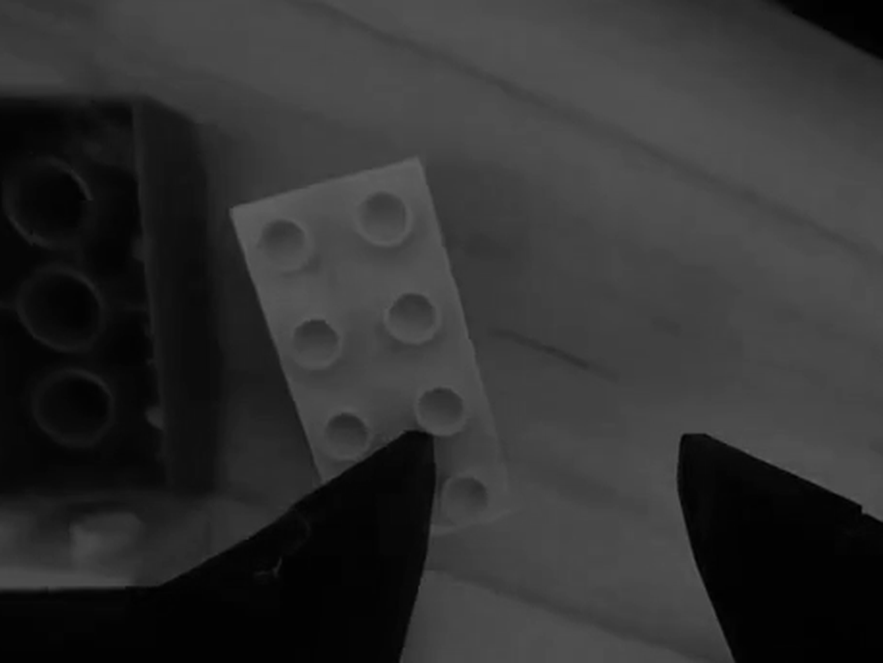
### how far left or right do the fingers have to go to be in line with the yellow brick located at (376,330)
left 3 cm

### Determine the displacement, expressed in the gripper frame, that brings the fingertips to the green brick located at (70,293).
left 8 cm, up 3 cm and back 0 cm

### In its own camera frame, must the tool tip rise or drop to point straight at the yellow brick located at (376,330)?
up

